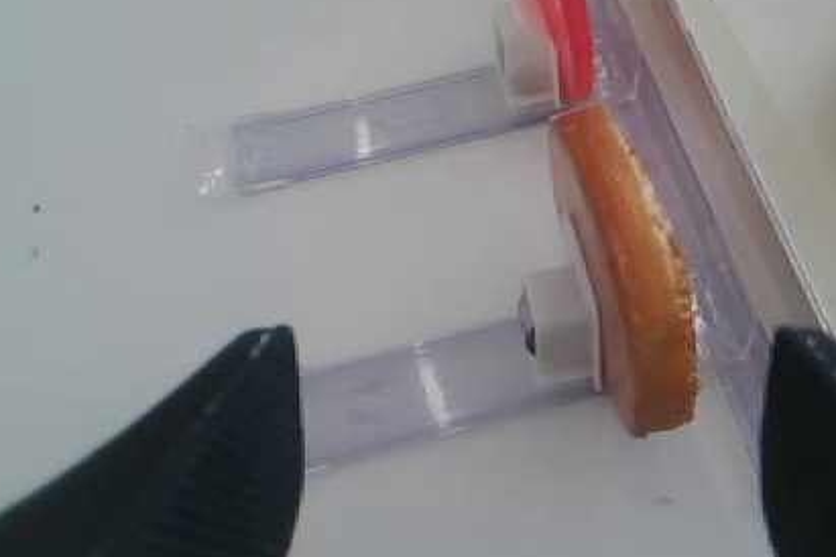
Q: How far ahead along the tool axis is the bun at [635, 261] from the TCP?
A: ~11.8 cm
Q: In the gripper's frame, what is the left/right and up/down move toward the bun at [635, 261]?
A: Right 2.8 cm, down 4.9 cm
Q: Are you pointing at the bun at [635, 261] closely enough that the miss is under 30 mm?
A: No
